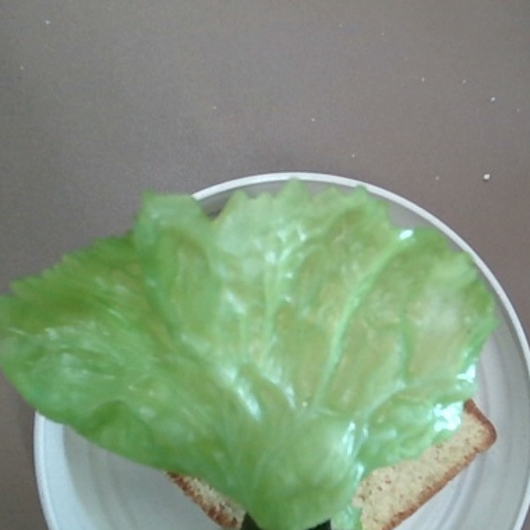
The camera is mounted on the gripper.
Q: check: width of the lettuce leaf seen at (244, 350) < 20 cm? (Y/N)
A: Y.
